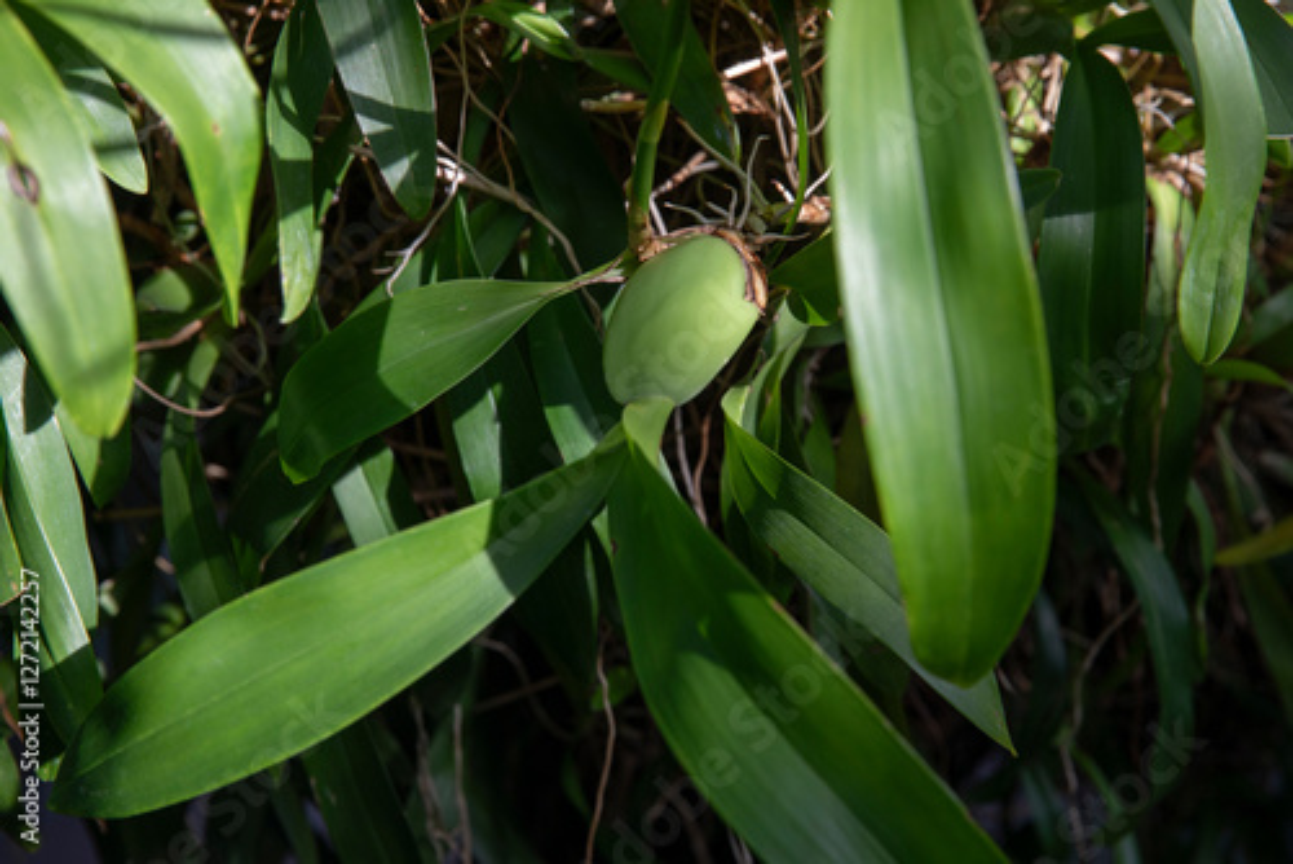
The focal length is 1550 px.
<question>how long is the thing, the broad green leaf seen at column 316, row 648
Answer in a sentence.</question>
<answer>The span of the broad green leaf seen at column 316, row 648 along its longest direction is 17.5 centimeters.</answer>
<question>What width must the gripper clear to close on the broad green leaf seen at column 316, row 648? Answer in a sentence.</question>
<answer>A grasp on the broad green leaf seen at column 316, row 648 requires a jaw opening of about 4.1 centimeters.</answer>
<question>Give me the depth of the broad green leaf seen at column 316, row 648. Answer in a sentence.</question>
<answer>The broad green leaf seen at column 316, row 648 is at a depth of 40.5 centimeters.</answer>
